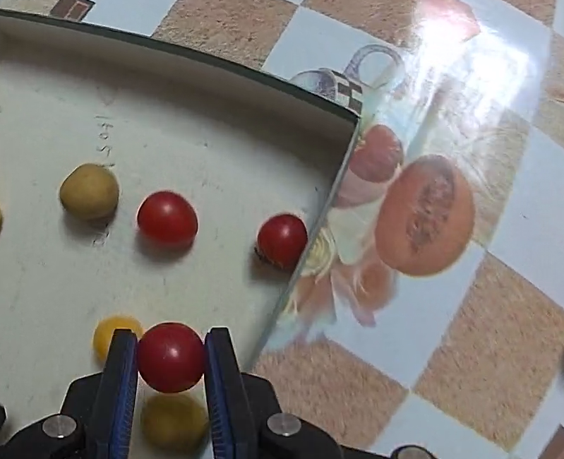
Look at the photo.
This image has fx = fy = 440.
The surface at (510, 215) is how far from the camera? I'd estimate 175 mm.
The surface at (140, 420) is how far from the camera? I'd estimate 168 mm.
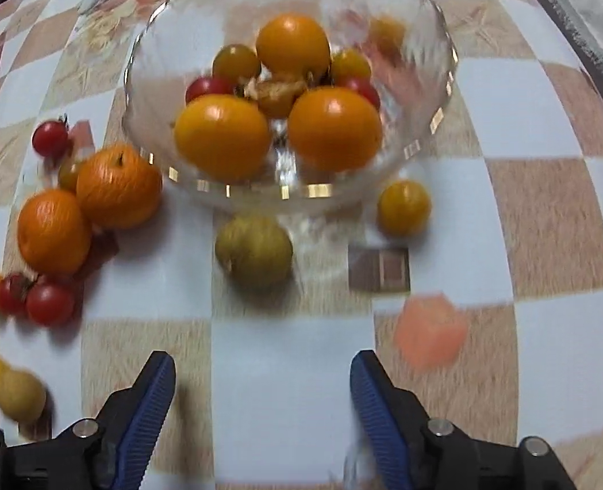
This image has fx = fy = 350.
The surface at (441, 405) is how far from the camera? I'd estimate 119 mm.
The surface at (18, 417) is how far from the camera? I'd estimate 104 mm.
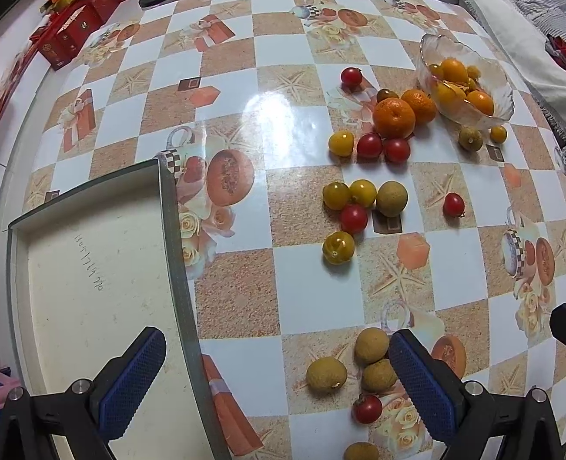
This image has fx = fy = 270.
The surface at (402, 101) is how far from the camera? I'd estimate 201 mm.
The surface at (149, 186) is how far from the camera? I'd estimate 214 mm.
